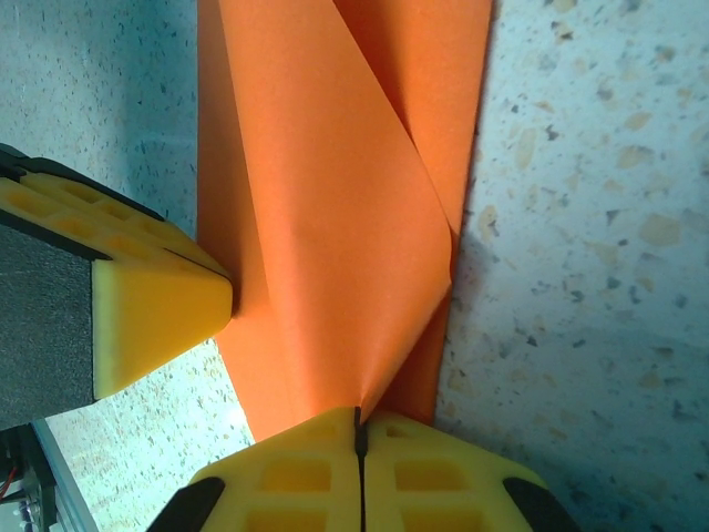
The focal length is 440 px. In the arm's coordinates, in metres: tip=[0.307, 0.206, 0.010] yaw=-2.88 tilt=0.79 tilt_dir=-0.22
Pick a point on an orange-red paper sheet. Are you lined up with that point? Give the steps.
Orange-red paper sheet: at (338, 105)
Spot straight below the gripper: (375, 424)
Error right in the picture ≈ -0.001 m
Error up in the picture ≈ 0.066 m
Picture right, in the arm's axes = (cos(yaw), sin(yaw)) = (cos(-2.88), sin(-2.88)) = (-0.966, -0.259)
Picture up, in the arm's axes = (-sin(yaw), cos(yaw)) = (0.259, -0.966)
Move = error right * picture right + error up * picture up = -0.001 * (-0.966, -0.259) + 0.066 * (0.259, -0.966) = (0.018, -0.063) m
Target = tip + move = (0.307, 0.206) + (0.018, -0.063) = (0.325, 0.143) m
Length of the move = sqrt(0.018^2 + (-0.063)^2) = 0.066 m
Lined up (within 0.02 m)? 0.066 >= 0.02, so no
